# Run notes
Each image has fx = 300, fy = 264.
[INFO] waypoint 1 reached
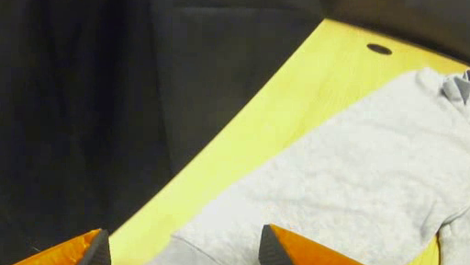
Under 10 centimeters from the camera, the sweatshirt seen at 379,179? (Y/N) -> N
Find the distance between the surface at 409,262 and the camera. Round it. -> Approximately 17 centimeters.
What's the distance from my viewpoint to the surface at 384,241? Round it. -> I'd say 18 centimeters.
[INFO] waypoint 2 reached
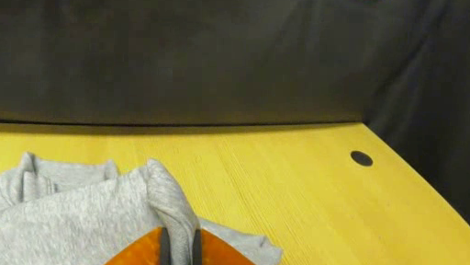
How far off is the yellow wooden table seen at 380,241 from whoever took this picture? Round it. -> That's 40 centimeters.
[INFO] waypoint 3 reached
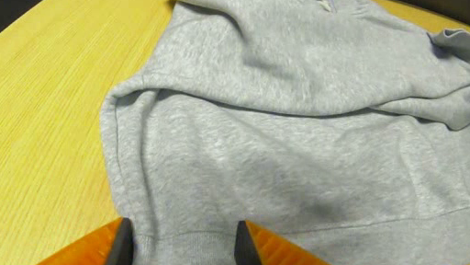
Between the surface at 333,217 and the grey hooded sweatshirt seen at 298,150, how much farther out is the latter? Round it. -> The grey hooded sweatshirt seen at 298,150 is farther by 3 centimeters.
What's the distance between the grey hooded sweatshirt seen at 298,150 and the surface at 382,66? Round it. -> Estimated: 15 centimeters.
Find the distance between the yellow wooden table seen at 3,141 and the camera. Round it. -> The yellow wooden table seen at 3,141 sits about 17 centimeters away.
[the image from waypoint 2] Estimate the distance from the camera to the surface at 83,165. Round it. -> 35 centimeters.
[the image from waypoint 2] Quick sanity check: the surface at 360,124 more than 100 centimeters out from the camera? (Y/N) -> N
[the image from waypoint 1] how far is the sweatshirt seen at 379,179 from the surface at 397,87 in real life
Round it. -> About 19 centimeters apart.
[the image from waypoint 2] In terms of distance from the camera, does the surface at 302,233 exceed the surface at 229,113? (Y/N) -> N
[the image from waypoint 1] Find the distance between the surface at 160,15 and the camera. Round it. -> Roughly 62 centimeters.
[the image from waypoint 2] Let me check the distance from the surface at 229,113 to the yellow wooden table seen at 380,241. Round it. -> Just about 36 centimeters.
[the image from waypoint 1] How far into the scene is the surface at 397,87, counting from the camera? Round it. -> Maybe 36 centimeters.
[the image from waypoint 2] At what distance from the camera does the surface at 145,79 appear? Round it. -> Around 40 centimeters.
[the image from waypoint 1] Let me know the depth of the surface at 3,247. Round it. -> Around 35 centimeters.
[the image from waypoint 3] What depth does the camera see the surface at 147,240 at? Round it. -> 14 centimeters or so.
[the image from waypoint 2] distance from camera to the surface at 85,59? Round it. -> About 35 centimeters from the camera.
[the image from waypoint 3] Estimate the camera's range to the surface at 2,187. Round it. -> Roughly 14 centimeters from the viewpoint.
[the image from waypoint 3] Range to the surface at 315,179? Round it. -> Looks like 17 centimeters.
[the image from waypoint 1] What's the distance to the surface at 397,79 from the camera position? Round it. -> About 37 centimeters from the camera.
